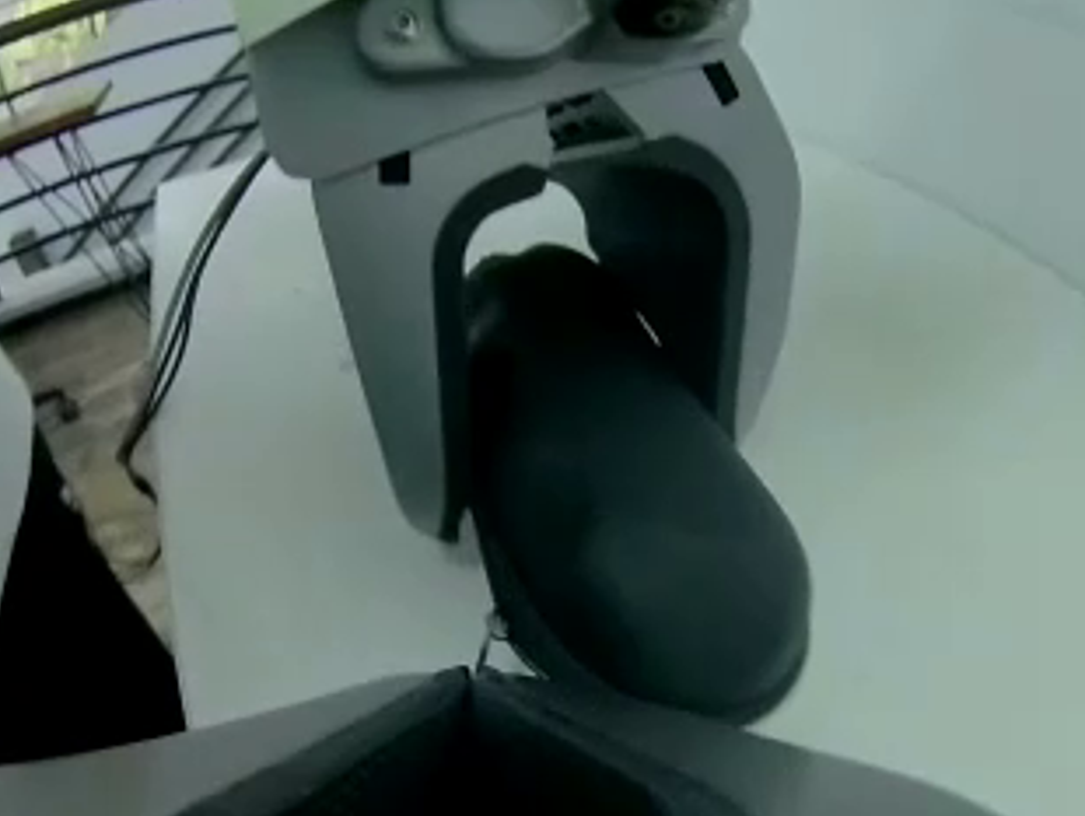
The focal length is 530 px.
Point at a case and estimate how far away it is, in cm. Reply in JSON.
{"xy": [635, 520], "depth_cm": 10.9}
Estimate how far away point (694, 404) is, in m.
0.13
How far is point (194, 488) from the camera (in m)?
0.18
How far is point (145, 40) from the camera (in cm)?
153.6
